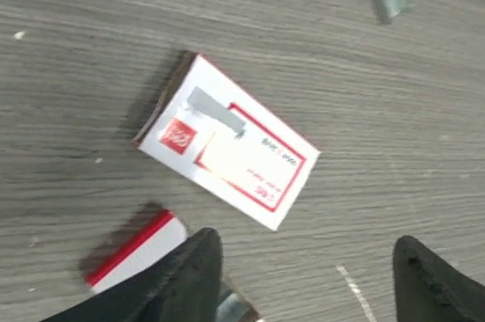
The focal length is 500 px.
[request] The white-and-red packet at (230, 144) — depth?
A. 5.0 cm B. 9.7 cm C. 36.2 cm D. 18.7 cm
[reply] D.
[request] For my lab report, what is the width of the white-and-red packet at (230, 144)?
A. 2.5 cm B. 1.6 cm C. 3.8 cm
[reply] C.
